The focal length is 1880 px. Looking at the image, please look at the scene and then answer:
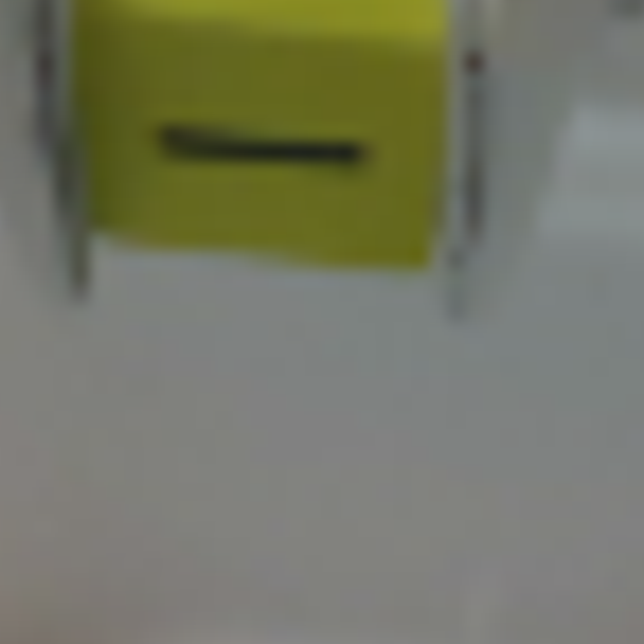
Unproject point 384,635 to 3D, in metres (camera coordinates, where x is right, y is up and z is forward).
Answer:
(0.010, -0.051, 0.313)

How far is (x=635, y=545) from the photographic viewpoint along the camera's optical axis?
0.992ft

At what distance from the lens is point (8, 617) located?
30.9 centimetres

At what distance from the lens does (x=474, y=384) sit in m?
0.29

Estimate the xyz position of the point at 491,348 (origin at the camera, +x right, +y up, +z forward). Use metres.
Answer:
(0.026, -0.004, 0.285)

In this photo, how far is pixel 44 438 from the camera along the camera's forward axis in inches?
11.47

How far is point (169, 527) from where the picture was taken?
0.30 meters

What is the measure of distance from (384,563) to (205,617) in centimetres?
3.1

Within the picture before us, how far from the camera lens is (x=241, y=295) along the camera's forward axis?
281 mm

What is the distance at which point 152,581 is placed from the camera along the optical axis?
1.014ft

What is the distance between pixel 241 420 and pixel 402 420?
0.03 metres

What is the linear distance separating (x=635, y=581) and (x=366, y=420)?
2.09 inches

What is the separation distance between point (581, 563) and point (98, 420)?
0.08 meters

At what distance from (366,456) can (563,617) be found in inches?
1.77

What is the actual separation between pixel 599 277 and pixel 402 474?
0.04m

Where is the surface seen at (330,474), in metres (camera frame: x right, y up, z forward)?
(0.001, -0.024, 0.297)

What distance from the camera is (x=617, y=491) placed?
297 millimetres

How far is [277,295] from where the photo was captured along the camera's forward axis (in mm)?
281
